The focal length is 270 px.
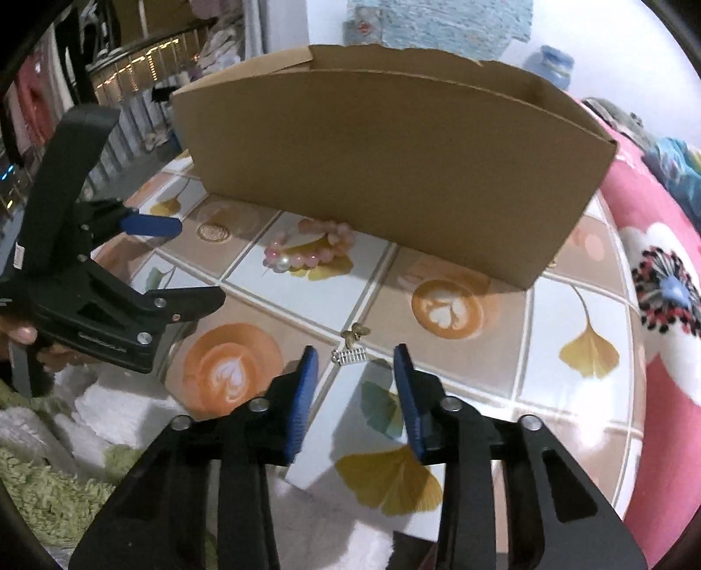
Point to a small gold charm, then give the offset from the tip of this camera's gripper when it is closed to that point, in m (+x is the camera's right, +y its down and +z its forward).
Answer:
(355,332), offset (-0.003, -0.012, 0.017)

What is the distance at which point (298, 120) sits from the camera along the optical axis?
0.418 ft

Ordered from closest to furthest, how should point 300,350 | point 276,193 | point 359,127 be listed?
point 359,127, point 300,350, point 276,193

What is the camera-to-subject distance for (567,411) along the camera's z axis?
105mm

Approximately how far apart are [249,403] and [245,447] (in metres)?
0.020

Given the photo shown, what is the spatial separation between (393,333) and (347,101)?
12.3 centimetres

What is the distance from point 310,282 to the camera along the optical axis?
166 millimetres

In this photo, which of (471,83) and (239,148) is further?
(471,83)

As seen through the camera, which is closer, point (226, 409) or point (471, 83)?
point (226, 409)

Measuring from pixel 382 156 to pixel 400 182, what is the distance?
0.018 meters

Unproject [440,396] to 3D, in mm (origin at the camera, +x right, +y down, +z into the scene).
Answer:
(28, 36, 82)

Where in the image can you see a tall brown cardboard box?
(394, 176)

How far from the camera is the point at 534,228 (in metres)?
0.118

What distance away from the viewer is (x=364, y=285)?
16.3 centimetres

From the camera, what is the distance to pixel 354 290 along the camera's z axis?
0.529 feet

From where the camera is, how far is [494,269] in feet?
0.514

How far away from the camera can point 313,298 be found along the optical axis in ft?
0.523

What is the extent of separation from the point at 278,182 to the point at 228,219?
0.202ft

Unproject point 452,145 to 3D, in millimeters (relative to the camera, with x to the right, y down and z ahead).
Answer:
(43, -65, 106)
